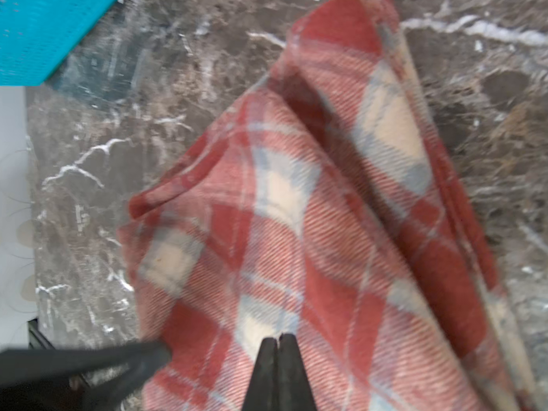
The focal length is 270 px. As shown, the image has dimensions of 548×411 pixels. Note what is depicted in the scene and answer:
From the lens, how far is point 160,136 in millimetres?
264

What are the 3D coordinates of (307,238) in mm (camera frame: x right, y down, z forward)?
(17, 15, 131)

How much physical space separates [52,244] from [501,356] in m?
0.598

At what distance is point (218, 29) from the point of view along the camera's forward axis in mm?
209

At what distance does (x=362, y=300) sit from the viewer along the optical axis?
0.397 ft

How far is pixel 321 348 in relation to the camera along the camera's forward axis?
15.6cm

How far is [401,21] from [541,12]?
0.182 ft

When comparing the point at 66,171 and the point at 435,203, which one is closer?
the point at 435,203

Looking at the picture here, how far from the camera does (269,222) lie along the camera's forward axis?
0.536 feet

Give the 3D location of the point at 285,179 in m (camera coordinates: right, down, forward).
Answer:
(0.006, -0.013, 0.138)

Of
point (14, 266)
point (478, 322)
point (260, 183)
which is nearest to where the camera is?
point (478, 322)

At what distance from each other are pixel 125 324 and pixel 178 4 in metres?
0.336

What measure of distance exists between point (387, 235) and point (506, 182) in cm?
5.7

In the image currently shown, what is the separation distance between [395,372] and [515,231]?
80 millimetres

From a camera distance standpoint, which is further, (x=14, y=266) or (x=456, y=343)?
(x=14, y=266)

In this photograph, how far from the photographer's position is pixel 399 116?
0.117m

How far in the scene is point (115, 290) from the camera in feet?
1.125

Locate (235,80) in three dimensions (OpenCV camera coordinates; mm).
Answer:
(-29, -90, 203)

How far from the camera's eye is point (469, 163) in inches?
4.89

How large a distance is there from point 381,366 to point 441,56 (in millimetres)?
140

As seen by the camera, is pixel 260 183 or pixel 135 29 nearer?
pixel 260 183

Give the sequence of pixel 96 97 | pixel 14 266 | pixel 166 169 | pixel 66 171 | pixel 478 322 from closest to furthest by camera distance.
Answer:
pixel 478 322
pixel 166 169
pixel 96 97
pixel 66 171
pixel 14 266

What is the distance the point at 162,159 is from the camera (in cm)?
26.5
